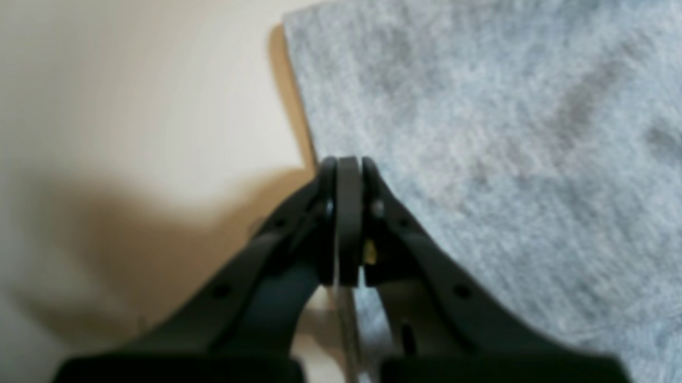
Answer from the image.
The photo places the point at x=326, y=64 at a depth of 5.3 inches.
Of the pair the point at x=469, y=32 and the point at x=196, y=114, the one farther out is the point at x=196, y=114.
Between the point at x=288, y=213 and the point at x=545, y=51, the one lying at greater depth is the point at x=545, y=51.
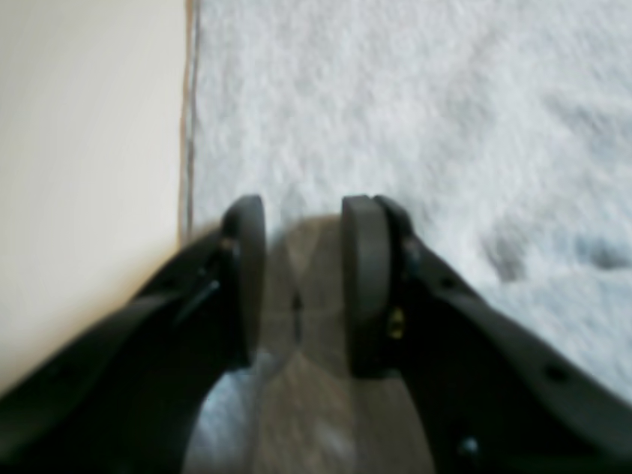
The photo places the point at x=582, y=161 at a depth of 4.8 inches.
